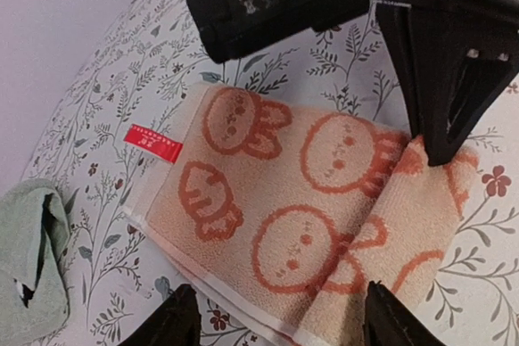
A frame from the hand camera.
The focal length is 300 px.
- Would the gripper's fingertips pass the towel near (284, 208) on a forward move of 50 mm?
(a) No
(b) Yes
- (a)
- Is the red tag situated within 80 mm of the tips of the gripper's fingers, straight-line?
(a) No
(b) Yes
- (a)
- Imagine someone sliding the towel near (284, 208) over to the red tag. Right or left, in the image?
(a) left
(b) right
- (a)
- in the photo, does the red tag have to go down or up to get to the towel near (284, 208)?
(a) up
(b) down
- (b)
